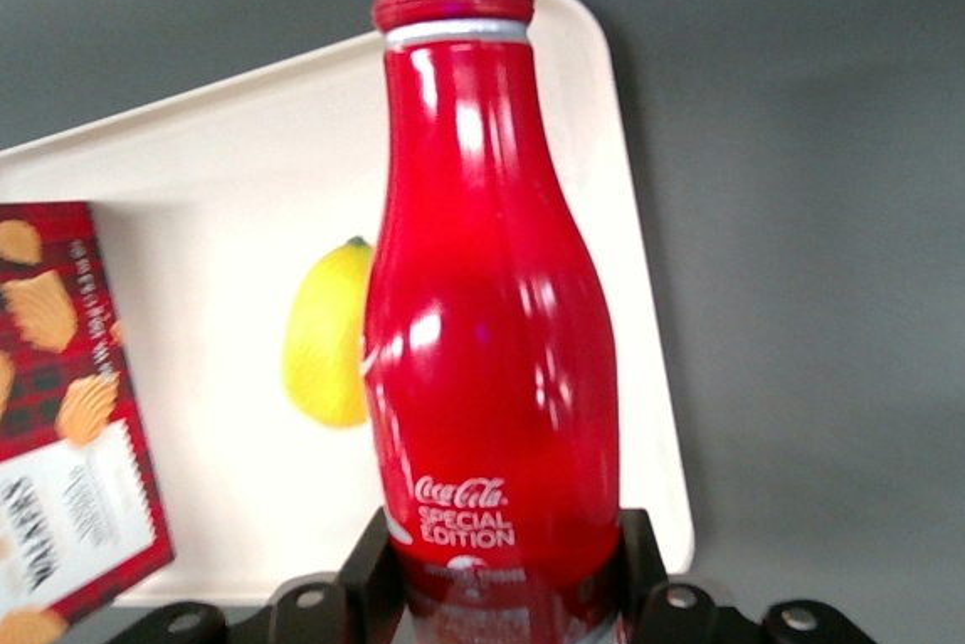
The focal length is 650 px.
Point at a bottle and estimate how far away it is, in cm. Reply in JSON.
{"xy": [490, 333], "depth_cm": 10.9}
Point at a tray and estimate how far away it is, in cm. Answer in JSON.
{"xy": [219, 167], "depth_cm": 31.8}
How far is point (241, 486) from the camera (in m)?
0.344
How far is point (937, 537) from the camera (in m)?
0.261
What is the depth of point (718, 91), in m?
0.255
